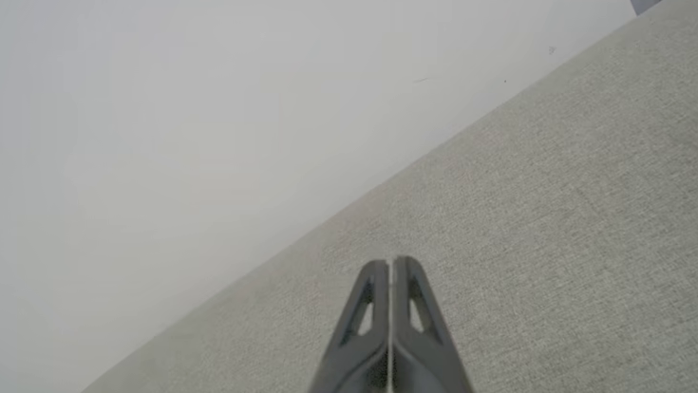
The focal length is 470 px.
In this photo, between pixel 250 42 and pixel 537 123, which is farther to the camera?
pixel 250 42

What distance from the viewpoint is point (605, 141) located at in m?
0.281

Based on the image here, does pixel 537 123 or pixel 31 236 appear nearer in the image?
pixel 537 123

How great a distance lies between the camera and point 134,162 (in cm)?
60.4

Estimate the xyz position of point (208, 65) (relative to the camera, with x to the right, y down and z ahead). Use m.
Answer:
(-0.164, -0.154, 0.563)

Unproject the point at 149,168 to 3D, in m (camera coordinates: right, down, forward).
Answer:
(-0.249, -0.034, 0.609)

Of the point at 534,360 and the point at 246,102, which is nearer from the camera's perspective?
the point at 534,360

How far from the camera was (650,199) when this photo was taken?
22.7cm

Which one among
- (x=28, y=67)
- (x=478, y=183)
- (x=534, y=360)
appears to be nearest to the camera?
(x=534, y=360)

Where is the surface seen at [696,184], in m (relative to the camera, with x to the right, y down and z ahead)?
(0.170, -0.006, 0.217)

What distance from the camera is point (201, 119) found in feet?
1.930

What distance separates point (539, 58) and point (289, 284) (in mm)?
412

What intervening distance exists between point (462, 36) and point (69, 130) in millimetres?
485

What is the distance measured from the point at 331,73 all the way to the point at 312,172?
0.431ft

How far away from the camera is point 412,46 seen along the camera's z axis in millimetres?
563

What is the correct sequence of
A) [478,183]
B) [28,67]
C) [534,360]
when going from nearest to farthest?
[534,360] < [478,183] < [28,67]

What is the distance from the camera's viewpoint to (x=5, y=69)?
543mm

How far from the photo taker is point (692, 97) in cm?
26.1

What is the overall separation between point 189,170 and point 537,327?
500 millimetres

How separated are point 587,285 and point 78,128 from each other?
0.580m

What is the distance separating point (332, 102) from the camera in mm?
587

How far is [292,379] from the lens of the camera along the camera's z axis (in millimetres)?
315

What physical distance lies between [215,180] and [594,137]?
466 mm
